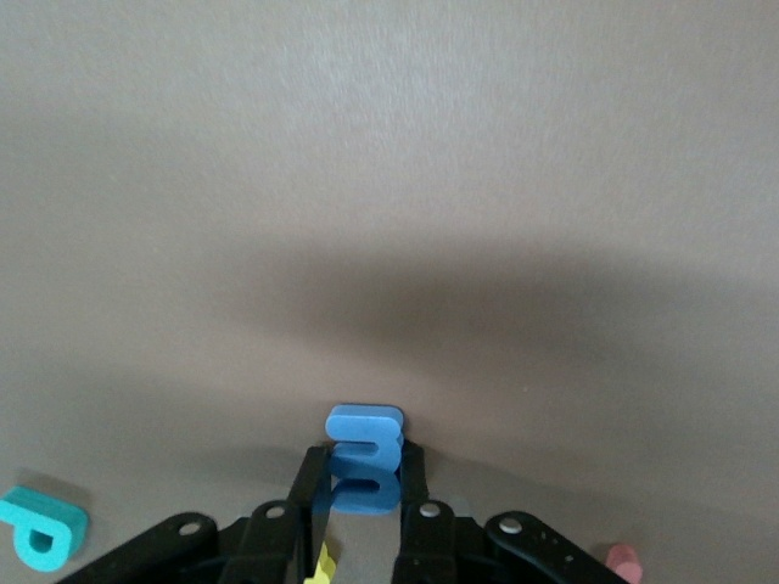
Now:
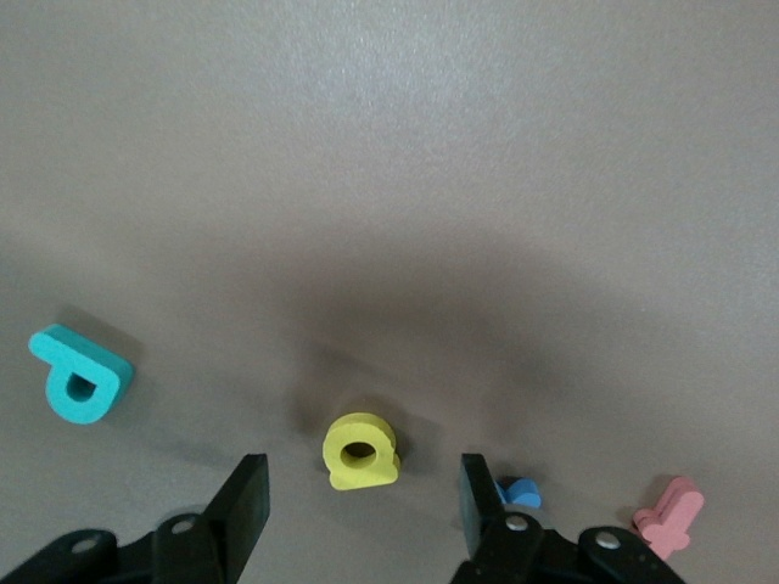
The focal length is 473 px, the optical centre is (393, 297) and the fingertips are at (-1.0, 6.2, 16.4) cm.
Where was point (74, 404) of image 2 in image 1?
[40, 555]
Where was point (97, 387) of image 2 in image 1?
[54, 538]
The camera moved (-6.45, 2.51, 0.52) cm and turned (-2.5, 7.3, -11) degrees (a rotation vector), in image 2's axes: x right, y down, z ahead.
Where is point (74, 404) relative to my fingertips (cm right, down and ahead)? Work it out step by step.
In image 1: (40, 555)
Lens distortion: small
Without the rotation = (40, 555) rotated by (2.5, -7.3, 11) degrees = (-103, 473)
Shift in x = -103 - 74 = -177 px
Pixels from centre = -103 - 393 = -496 px
Depth = (focal length · move right - pixels from centre · move ahead) / shift = (473 · (-6.45) - (-496) · 0.52) / (-177) = (-3050.85 - (-257.92)) / (-177) = -2792.93 / (-177) = 15.8 cm
Right of the camera = (x - centre x) · depth / focal length = (74 - 393) · 15.8 / 473 = -10.7 cm
Down from the camera = (y - centre y) · depth / focal length = (404 - 297) · 15.8 / 473 = 3.6 cm
From the fingertips = (right, down, depth) - fingertips = (-10.7, 3.6, 15.8) - (-1.0, 6.2, 16.4) = (-9.7, -2.6, -0.6) cm
Between the fingers? no
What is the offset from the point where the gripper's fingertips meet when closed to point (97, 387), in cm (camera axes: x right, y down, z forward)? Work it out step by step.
In image 1: (54, 538)
Lens distortion: small
Without the rotation = (54, 538) rotated by (2.5, -7.3, 11) degrees = (-83, 458)
Shift in x = -83 - 97 = -180 px
Pixels from centre = -83 - 393 = -476 px
Depth = (focal length · move right - pixels from centre · move ahead) / shift = (473 · (-6.45) - (-476) · 0.52) / (-180) = (-3050.85 - (-247.52)) / (-180) = -2803.33 / (-180) = 15.6 cm
Right of the camera = (x - centre x) · depth / focal length = (97 - 393) · 15.6 / 473 = -9.8 cm
Down from the camera = (y - centre y) · depth / focal length = (387 - 297) · 15.6 / 473 = 3.0 cm
From the fingertips = (right, down, depth) - fingertips = (-9.8, 3.0, 15.6) - (-1.0, 6.2, 16.4) = (-8.8, -3.2, -0.8) cm
Between the fingers? no
